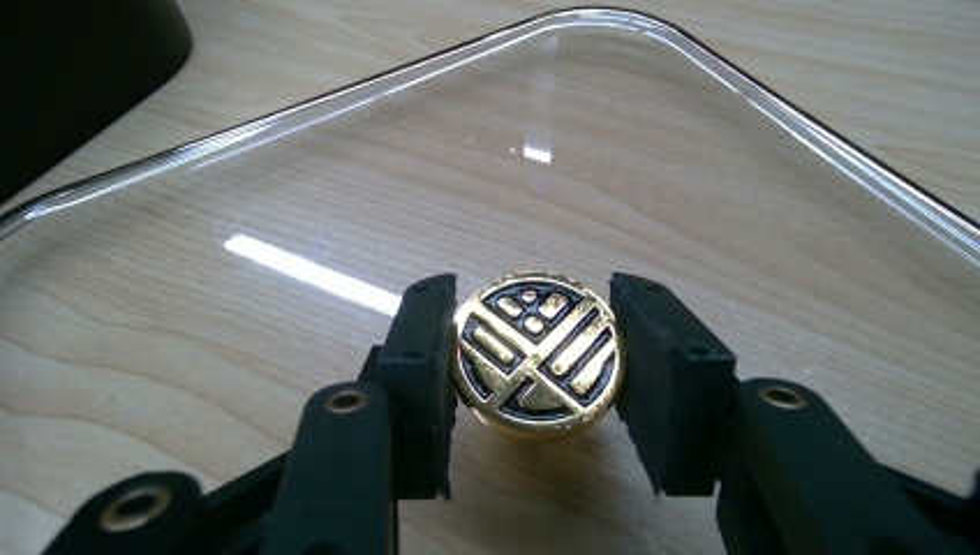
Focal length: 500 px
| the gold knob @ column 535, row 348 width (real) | 2.8 cm. |
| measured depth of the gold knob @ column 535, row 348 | 8.5 cm. |
